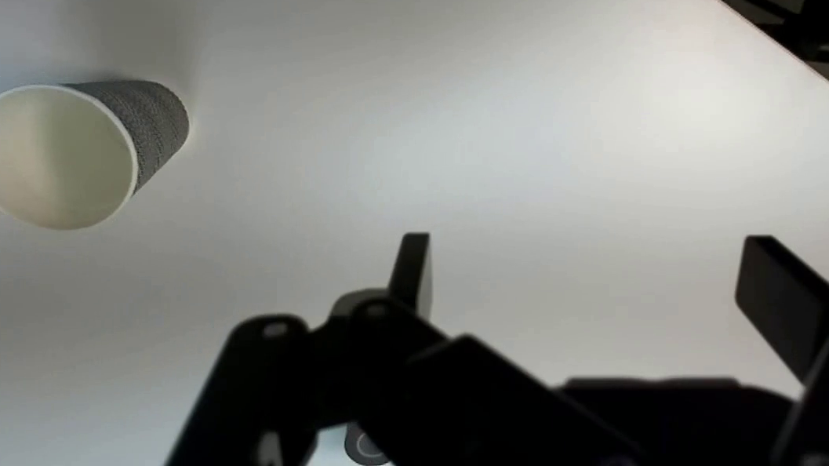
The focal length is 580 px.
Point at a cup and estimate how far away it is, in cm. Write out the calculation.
Location: (74, 139)
Edges: (79, 84), (86, 227)
Span in pixels = sqrt((86 - 79)**2 + (227 - 84)**2) = 143 px
Real span ~ 9.1 cm
Depth = focal length * real span / span in pixels = 580 * 9.1 / 143 = 36.9 cm
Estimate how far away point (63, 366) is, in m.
0.511
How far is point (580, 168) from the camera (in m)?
0.515
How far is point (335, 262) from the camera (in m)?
0.513
